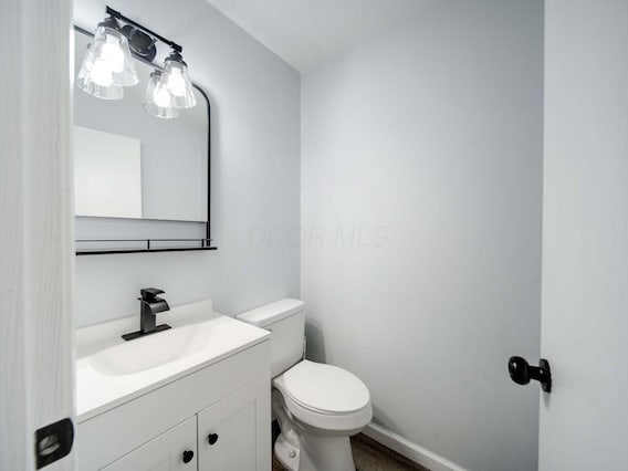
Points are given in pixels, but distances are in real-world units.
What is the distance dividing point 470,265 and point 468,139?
604mm

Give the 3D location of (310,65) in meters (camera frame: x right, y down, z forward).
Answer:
(-0.02, -1.18, 1.71)

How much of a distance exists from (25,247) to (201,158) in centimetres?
107

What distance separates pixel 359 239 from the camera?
1.52 metres

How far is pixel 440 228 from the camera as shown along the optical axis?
4.07 feet

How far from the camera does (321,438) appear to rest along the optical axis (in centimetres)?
115

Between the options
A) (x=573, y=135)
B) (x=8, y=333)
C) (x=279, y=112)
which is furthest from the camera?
(x=279, y=112)

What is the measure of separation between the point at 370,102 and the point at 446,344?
140 cm

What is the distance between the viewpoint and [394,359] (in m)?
1.40

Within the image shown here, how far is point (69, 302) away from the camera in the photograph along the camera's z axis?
0.31 m

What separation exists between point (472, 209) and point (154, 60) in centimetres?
159

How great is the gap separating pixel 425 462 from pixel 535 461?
50 centimetres

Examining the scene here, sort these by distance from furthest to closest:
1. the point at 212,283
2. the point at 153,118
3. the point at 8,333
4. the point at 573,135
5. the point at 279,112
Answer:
1. the point at 279,112
2. the point at 212,283
3. the point at 153,118
4. the point at 573,135
5. the point at 8,333

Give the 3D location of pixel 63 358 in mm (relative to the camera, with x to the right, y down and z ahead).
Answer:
(-309, 152, 308)

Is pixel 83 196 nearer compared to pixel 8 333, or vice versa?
pixel 8 333

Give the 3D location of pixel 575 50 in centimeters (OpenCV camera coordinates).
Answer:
(52, -37, 48)

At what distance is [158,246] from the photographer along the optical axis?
110 cm

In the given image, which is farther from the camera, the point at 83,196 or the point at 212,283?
the point at 212,283

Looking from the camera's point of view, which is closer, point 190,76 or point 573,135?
point 573,135

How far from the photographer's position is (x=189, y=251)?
120 cm

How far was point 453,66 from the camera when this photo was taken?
3.94 ft

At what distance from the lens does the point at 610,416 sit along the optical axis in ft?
1.30

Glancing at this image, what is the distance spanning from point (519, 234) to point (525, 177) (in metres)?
0.24
